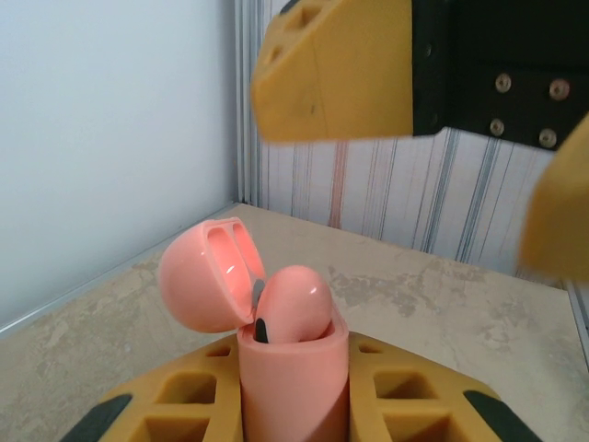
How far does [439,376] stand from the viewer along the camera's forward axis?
0.065 meters

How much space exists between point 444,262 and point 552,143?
2.102 feet

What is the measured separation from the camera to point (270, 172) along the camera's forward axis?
36.82 inches

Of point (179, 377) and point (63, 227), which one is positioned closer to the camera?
point (179, 377)

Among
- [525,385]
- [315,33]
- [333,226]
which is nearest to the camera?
[315,33]

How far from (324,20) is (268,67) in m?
0.019

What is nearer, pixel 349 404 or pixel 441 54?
pixel 349 404

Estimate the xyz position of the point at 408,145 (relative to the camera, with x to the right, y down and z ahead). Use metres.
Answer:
(0.244, -0.153, 0.745)

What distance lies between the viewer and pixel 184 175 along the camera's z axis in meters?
0.853

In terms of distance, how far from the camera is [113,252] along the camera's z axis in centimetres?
73.0

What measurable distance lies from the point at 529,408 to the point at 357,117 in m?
0.475

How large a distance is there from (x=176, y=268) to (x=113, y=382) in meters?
0.446

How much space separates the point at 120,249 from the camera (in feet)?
2.435

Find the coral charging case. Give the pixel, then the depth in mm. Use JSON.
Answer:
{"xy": [293, 378], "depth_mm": 59}

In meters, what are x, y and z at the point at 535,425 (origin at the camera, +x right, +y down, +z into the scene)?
(0.273, 0.232, 0.397)

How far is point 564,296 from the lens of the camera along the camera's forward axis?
2.020 ft

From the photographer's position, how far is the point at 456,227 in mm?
755

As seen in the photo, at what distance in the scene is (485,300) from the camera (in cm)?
59.9
